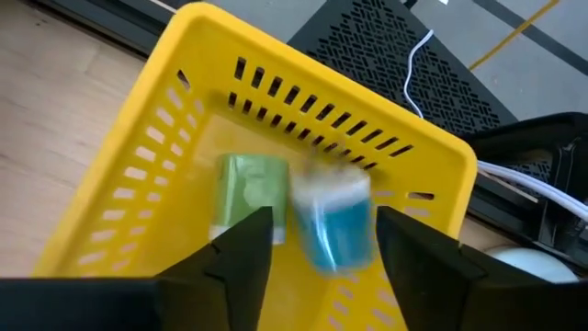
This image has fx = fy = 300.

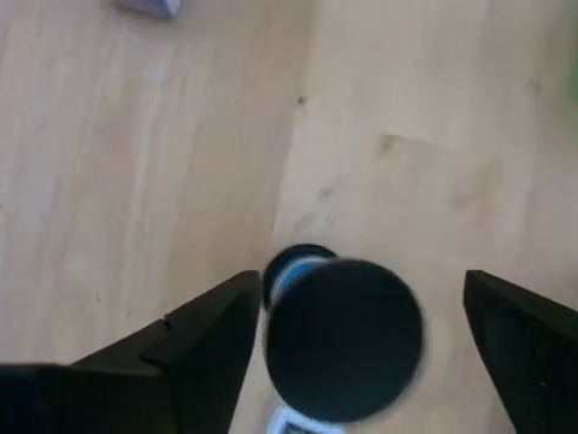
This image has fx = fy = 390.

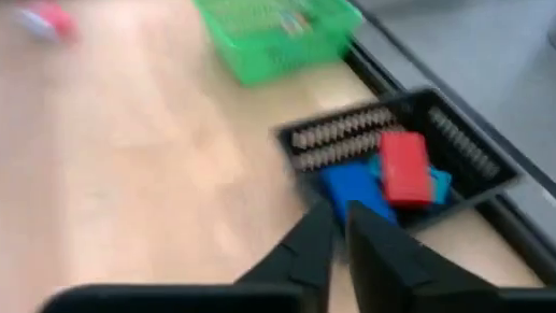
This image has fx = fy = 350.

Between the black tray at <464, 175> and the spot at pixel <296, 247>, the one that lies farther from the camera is the black tray at <464, 175>.
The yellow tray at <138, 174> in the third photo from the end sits 103 mm from the camera.
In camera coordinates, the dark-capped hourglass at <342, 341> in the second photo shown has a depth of 103 mm.
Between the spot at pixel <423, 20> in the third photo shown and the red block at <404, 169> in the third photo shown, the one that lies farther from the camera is the spot at pixel <423, 20> in the third photo shown.
